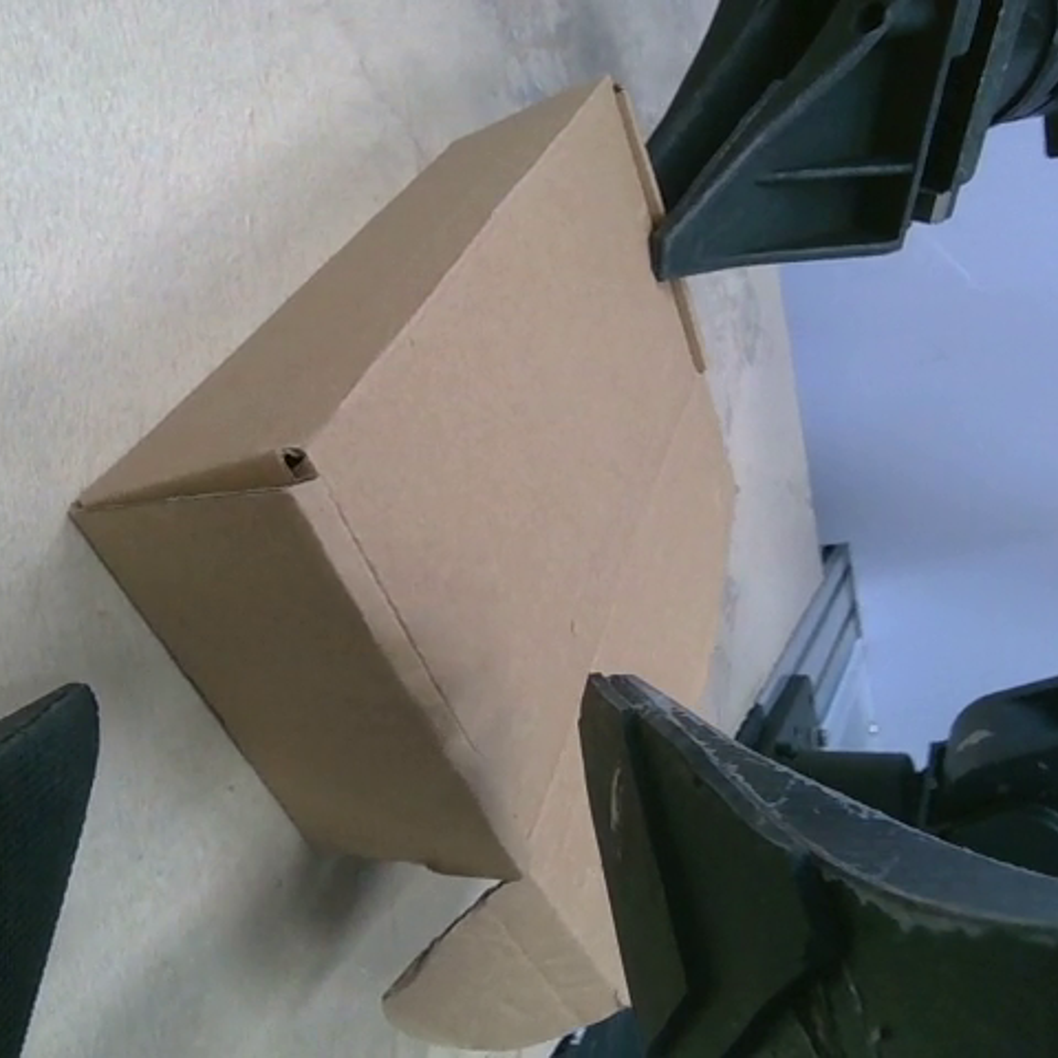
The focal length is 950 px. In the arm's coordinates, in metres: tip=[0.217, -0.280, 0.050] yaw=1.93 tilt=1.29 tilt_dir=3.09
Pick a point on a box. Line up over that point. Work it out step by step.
Box: pixel (411, 523)
Spot straight below the gripper: (351, 692)
Gap right in the image ≈ -0.002 m
Gap up in the image ≈ 0.025 m
Image right, in the arm's axes = (cos(yaw), sin(yaw)) = (cos(1.93), sin(1.93)) = (-0.352, 0.936)
Image up, in the arm's axes = (-sin(yaw), cos(yaw)) = (-0.936, -0.352)
Move = gap right * image right + gap up * image up = -0.002 * (-0.352, 0.936) + 0.025 * (-0.936, -0.352) = (-0.023, -0.011) m
Goal = tip + move = (0.217, -0.280) + (-0.023, -0.011) = (0.194, -0.291) m
Length of the move = sqrt((-0.023)^2 + (-0.011)^2) = 0.025 m
Lined up already (within 0.02 m)? 0.025 >= 0.02, so no
